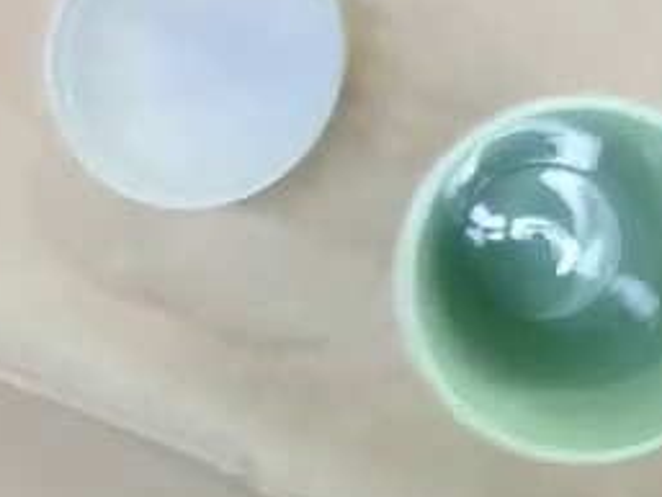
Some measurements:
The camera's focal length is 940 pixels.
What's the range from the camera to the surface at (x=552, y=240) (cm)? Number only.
35.8
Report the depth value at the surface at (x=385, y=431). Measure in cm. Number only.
37.2
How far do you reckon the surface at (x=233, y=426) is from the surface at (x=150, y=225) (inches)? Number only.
3.6
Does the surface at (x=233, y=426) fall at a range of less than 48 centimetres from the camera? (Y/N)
Y
